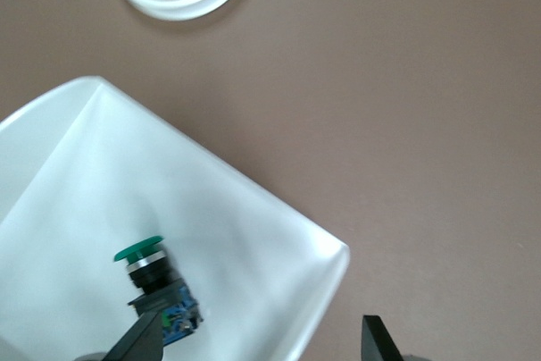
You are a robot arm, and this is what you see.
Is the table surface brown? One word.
Yes
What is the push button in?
The push button is in a white container.
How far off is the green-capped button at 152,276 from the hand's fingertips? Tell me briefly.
Approximately 12.7 cm.
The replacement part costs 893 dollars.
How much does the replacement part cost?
The replacement part costs 893 dollars.
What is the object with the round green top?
It looks like a push button switch.
